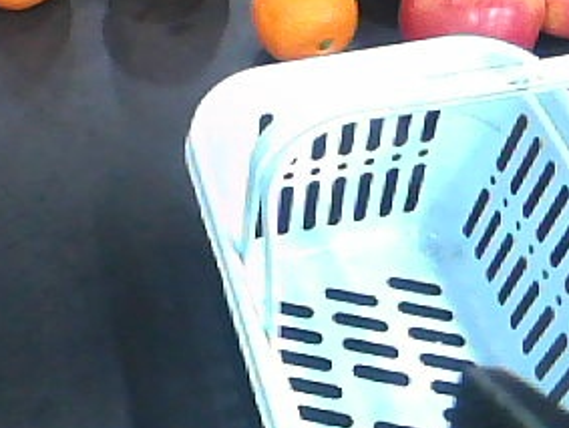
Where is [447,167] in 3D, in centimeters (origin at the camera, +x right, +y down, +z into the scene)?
(9.5, -2.8, 60.9)

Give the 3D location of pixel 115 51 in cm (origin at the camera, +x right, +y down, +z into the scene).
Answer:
(-12.5, -12.1, 72.9)

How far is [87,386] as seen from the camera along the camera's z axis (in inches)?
22.24

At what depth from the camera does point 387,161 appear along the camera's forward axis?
0.593m

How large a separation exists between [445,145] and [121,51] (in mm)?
264

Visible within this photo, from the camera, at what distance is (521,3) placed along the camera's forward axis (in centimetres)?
67.7

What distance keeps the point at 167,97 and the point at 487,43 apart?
247 millimetres

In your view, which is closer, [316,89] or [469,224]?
[316,89]

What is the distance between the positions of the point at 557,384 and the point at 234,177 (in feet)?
0.689

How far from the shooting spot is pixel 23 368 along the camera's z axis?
1.861 ft

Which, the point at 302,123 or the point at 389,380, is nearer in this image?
the point at 302,123

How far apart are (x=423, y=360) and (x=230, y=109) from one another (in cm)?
19.5

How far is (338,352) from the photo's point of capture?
1.953ft

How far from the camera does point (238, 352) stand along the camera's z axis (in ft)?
1.935

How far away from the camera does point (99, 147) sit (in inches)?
26.46

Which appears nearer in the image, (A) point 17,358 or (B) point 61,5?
(A) point 17,358

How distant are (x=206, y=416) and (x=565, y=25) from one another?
37.6cm

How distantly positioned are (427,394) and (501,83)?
24.3 centimetres

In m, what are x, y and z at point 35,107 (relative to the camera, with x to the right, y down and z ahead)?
(-0.176, -0.076, 0.688)

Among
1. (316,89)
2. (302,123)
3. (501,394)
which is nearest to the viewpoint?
(501,394)

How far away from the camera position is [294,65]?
0.522 m

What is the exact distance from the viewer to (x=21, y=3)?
721mm

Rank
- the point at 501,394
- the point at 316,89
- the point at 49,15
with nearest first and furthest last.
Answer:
the point at 501,394
the point at 316,89
the point at 49,15
